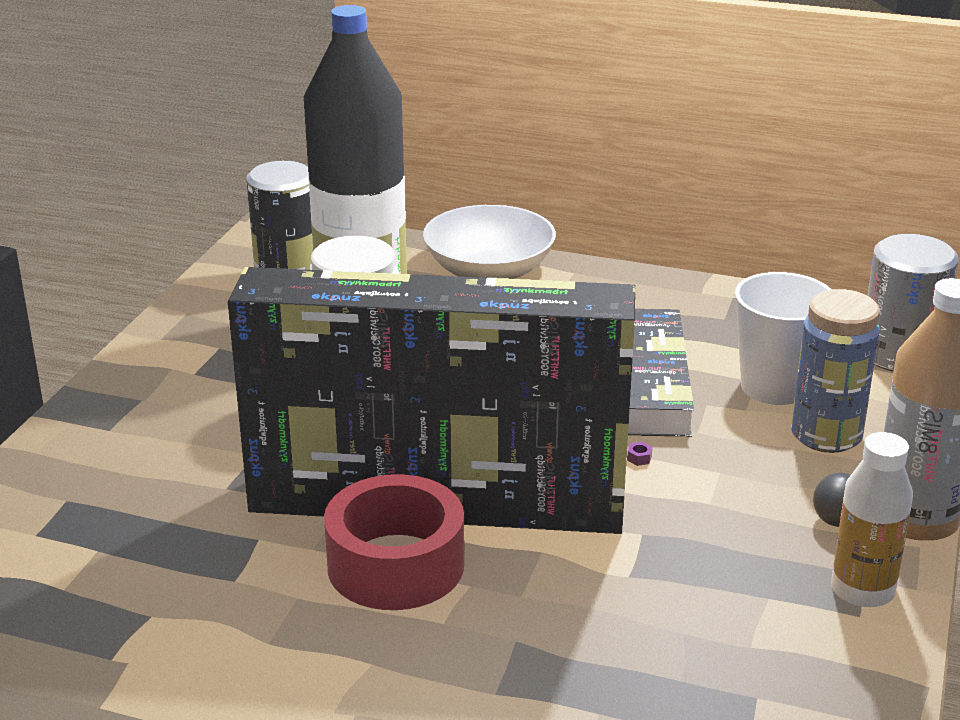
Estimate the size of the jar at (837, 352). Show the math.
Real span ≈ 13.7 cm
Edges: (824, 451), (846, 290)
Apparent span = √((846 − 824)² + (451 − 290)²) = 162 px
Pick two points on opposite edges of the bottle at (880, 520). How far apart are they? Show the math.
Real span ≈ 4.6 cm
Edges: (841, 514), (907, 525)
Apparent span = √((907 − 841)² + (525 − 514)²) = 67 px
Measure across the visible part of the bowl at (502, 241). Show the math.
Real span ≈ 13.2 cm
Edges: (424, 238), (552, 244)
Apparent span = √((552 − 424)² + (244 − 238)²) = 128 px
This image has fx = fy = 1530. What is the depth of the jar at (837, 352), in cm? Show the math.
Depth = focal length × real span / apparent span = 1530 × 13.7 / 162 = 129.4 cm
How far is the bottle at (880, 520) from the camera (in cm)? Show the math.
Depth = focal length × real span / apparent span = 1530 × 4.6 / 67 = 105.0 cm
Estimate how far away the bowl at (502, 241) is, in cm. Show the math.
Depth = focal length × real span / apparent span = 1530 × 13.2 / 128 = 157.8 cm
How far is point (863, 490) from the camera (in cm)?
108.7
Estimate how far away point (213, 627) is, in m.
1.110
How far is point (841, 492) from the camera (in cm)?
118.7
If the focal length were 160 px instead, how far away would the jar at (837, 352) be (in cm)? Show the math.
Depth = focal length × real span / apparent span = 160 × 13.7 / 162 = 13.5 cm
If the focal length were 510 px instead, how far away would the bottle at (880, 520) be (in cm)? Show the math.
Depth = focal length × real span / apparent span = 510 × 4.6 / 67 = 35.0 cm
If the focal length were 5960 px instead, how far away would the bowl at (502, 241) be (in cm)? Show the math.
Depth = focal length × real span / apparent span = 5960 × 13.2 / 128 = 614.6 cm
